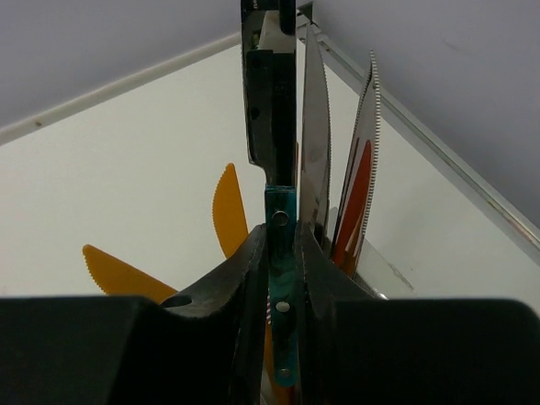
Query: fingertips—the knife at (354, 208) distance? Answer in cm. Use a full sentence.
Result: The gap between the jaw tips and the knife at (354, 208) is about 3.1cm.
